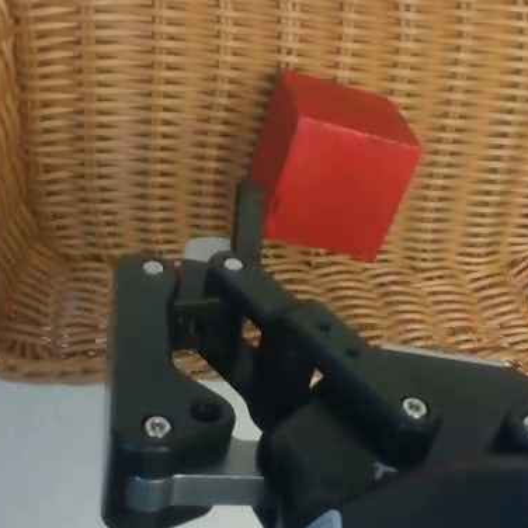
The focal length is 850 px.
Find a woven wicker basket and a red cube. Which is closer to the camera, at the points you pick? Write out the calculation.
Woven wicker basket: at (17, 209), depth ≈ 35.2 cm
Red cube: at (333, 166), depth ≈ 31.6 cm
Depths: 31.6 < 35.2
Answer: red cube
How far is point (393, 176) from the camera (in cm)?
32.3
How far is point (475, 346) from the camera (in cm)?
39.6
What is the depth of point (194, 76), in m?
0.341
